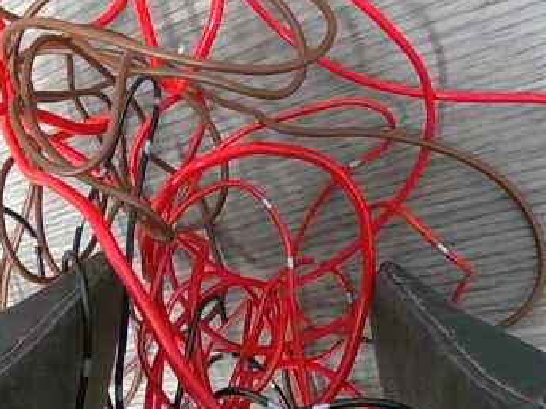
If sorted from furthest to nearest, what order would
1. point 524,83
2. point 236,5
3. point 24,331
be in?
point 236,5 → point 524,83 → point 24,331

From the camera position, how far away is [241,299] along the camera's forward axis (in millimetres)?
163

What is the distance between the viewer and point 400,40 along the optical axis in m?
0.14

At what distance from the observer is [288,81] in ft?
0.51

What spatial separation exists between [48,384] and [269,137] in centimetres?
8.3

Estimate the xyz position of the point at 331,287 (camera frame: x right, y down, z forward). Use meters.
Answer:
(0.015, 0.021, 0.157)

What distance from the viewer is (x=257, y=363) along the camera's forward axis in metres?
0.15

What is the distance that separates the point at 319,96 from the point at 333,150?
0.045 ft

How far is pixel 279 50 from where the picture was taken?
0.15 meters

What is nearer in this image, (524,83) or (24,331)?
(24,331)

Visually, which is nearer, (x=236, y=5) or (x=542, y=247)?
(x=542, y=247)

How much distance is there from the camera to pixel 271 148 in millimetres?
135

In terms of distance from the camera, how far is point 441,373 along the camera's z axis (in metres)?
0.09

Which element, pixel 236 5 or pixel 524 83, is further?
pixel 236 5

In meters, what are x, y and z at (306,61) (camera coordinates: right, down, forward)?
(0.007, -0.031, 0.136)

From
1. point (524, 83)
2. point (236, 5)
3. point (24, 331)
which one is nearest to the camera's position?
point (24, 331)

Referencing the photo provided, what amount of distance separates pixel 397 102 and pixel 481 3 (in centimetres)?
2.7

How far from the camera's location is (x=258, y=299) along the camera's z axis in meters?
0.16

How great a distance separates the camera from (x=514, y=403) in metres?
0.07

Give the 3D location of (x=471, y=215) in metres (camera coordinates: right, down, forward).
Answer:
(0.044, 0.002, 0.141)

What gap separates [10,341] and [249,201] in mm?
82

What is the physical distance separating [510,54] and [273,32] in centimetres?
5.6
